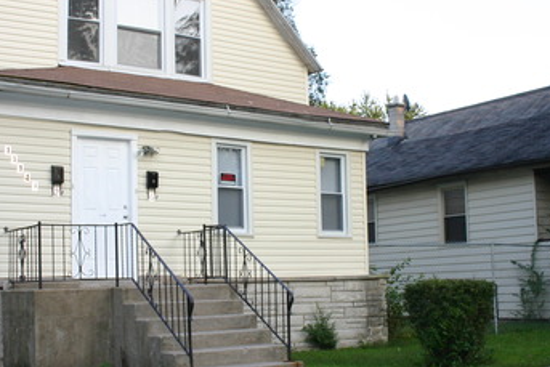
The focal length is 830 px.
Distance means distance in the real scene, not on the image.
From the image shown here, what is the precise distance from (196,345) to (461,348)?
3268 millimetres

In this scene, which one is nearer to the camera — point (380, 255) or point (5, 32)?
point (5, 32)

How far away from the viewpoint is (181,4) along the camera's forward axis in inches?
601

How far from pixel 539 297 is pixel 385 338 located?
5512 millimetres

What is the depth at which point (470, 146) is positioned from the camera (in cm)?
2163

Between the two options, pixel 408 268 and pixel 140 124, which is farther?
pixel 408 268

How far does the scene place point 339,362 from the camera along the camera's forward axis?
11596 millimetres

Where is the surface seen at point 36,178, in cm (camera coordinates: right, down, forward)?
(-348, -7, 1203)

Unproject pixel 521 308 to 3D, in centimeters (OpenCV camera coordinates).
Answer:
(564, 286, 1915)

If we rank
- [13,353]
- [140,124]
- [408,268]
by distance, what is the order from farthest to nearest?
[408,268]
[140,124]
[13,353]

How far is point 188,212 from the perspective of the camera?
13404 millimetres

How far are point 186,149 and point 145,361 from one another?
434 centimetres

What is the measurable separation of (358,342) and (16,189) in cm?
645

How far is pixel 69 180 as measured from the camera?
12330 millimetres

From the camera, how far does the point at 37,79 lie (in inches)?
458

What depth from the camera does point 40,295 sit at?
10.4 metres

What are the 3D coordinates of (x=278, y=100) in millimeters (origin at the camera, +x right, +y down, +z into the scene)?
(57, -1557, 15566)

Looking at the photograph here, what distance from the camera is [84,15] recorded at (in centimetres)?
1424

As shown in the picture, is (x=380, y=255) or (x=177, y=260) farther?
(x=380, y=255)

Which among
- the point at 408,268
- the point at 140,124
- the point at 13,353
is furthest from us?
the point at 408,268

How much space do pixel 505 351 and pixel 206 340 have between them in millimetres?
4522

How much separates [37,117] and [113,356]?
3.69m

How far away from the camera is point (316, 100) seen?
40.5 m
